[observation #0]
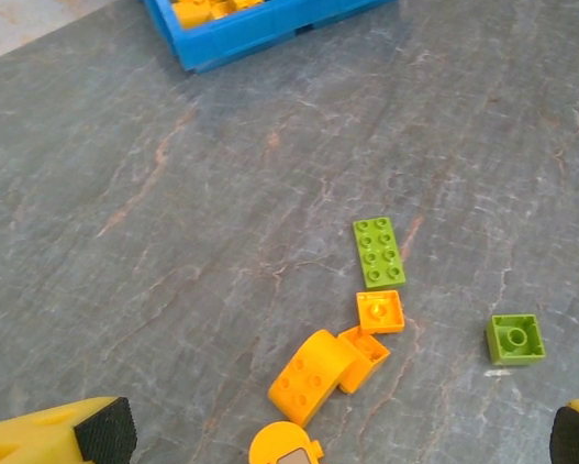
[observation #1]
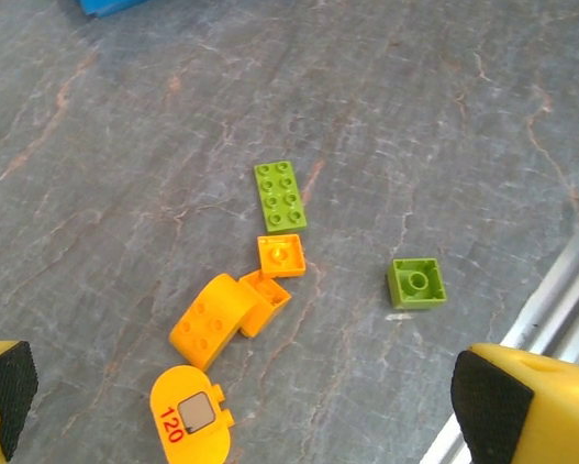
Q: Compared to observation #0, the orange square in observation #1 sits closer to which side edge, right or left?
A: left
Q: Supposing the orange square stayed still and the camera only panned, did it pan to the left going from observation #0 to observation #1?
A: no
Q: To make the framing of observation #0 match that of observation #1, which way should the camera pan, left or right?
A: right
